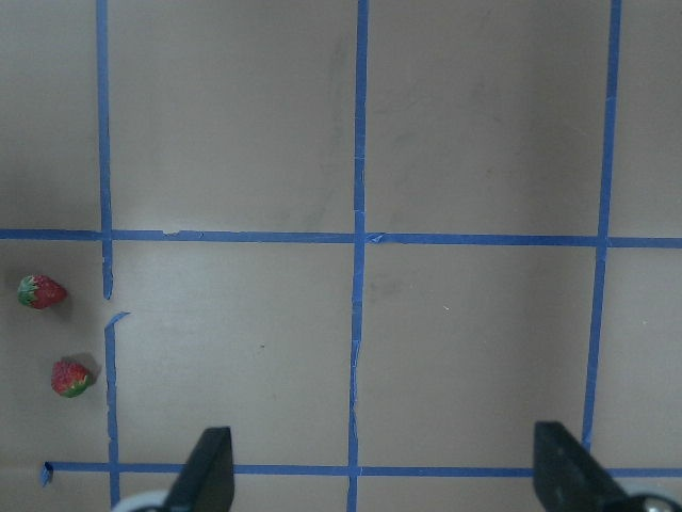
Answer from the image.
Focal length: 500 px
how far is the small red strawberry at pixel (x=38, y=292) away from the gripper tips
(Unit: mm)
417mm
